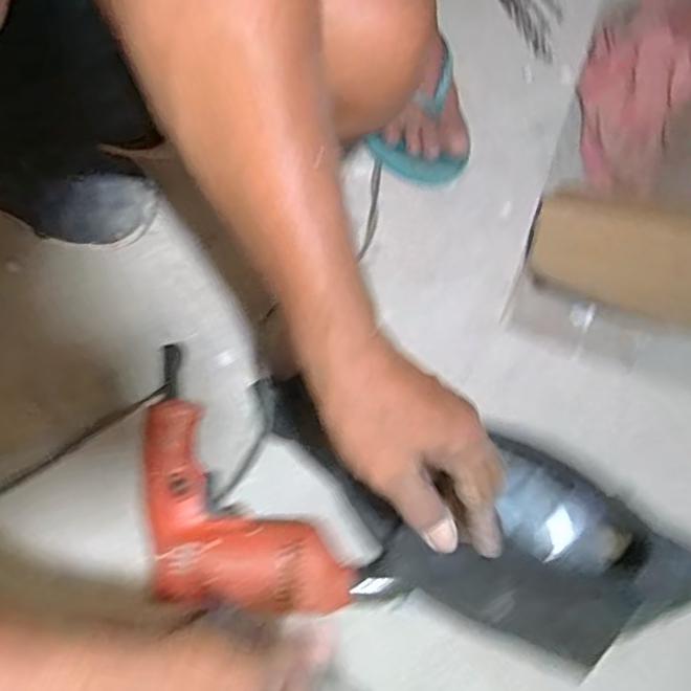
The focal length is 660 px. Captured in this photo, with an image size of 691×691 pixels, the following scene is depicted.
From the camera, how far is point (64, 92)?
1.968 feet

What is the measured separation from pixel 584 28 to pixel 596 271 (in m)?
0.262

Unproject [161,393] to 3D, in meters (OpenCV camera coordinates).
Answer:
(-0.172, 0.044, 0.618)

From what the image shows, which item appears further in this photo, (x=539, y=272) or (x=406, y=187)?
(x=539, y=272)

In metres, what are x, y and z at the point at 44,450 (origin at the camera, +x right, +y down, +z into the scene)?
(-0.279, 0.098, 0.614)

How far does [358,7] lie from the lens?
1.285 ft

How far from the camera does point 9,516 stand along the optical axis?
589 mm

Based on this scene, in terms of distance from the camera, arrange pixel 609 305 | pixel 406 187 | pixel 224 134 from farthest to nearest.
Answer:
pixel 609 305 > pixel 406 187 > pixel 224 134

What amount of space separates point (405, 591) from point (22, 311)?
44.2 centimetres

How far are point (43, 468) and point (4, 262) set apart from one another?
0.203m

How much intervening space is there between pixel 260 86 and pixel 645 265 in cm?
58.2

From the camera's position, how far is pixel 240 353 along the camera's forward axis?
63.0 centimetres

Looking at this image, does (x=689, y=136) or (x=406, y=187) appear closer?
(x=406, y=187)

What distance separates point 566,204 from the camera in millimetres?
752

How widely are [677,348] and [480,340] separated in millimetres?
246

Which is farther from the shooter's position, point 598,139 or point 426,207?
point 598,139

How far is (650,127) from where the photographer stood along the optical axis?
811 mm

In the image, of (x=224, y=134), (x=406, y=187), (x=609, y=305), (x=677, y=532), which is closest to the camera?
(x=224, y=134)

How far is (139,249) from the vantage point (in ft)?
2.114

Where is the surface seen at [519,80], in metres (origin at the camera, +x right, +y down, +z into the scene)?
(0.187, -0.284, 0.709)

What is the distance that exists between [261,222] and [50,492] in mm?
400

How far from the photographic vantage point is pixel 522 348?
0.636 metres

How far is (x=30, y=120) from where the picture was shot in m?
0.598
